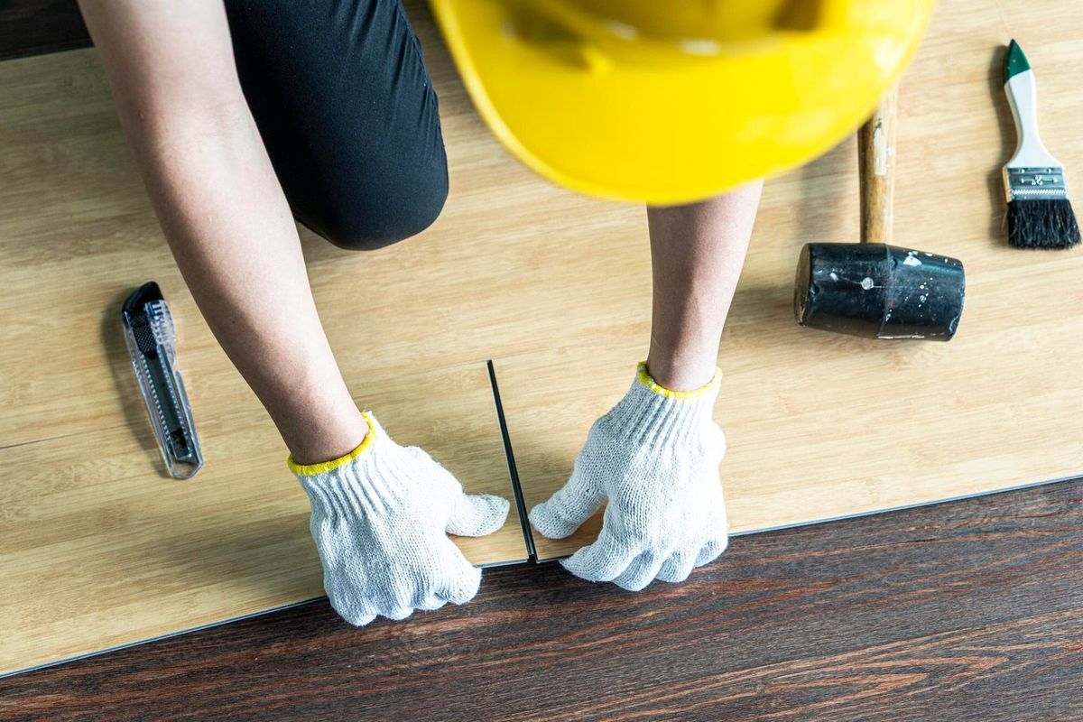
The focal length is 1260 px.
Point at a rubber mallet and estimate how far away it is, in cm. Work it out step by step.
Pixel: (876, 264)
Endpoints: (883, 337), (884, 96)
Apparent size = √((884 − 883)² + (337 − 96)²) = 241 px
Actual size ≈ 17.5 cm
Distance from the camera = focal length × actual size / apparent size = 1260 × 17.5 / 241 = 91.5 cm
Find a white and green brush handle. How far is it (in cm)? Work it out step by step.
Pixel: (1030, 148)
Endpoints: (1013, 40), (1039, 199)
Apparent size = √((1039 − 1013)² + (199 − 40)²) = 161 px
Actual size ≈ 12.6 cm
Distance from the camera = focal length × actual size / apparent size = 1260 × 12.6 / 161 = 98.6 cm
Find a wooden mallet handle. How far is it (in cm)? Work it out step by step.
Pixel: (877, 170)
Endpoints: (873, 243), (893, 87)
Apparent size = √((893 − 873)² + (243 − 87)²) = 157 px
Actual size ≈ 11.8 cm
Distance from the camera = focal length × actual size / apparent size = 1260 × 11.8 / 157 = 94.7 cm
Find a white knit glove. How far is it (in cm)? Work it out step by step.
Pixel: (646, 488)
Endpoints: (606, 579), (716, 369)
Apparent size = √((716 − 606)² + (579 − 369)²) = 237 px
Actual size ≈ 15.9 cm
Distance from the camera = focal length × actual size / apparent size = 1260 × 15.9 / 237 = 84.5 cm
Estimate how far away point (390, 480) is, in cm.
81.0
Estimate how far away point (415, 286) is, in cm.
97.9
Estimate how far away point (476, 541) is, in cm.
90.1
